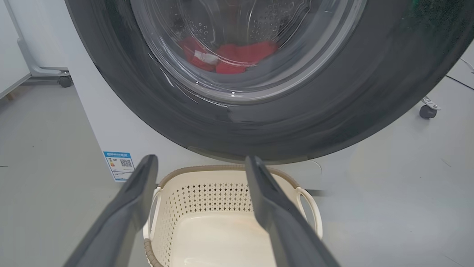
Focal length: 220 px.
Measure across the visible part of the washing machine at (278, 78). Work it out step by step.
True size: about 53.1 cm
Edges: (72, 78), (441, 78)
Size in the image = 441 - 72 = 369 px
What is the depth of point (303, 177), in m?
0.534
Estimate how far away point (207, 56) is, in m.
0.404
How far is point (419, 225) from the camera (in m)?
0.505
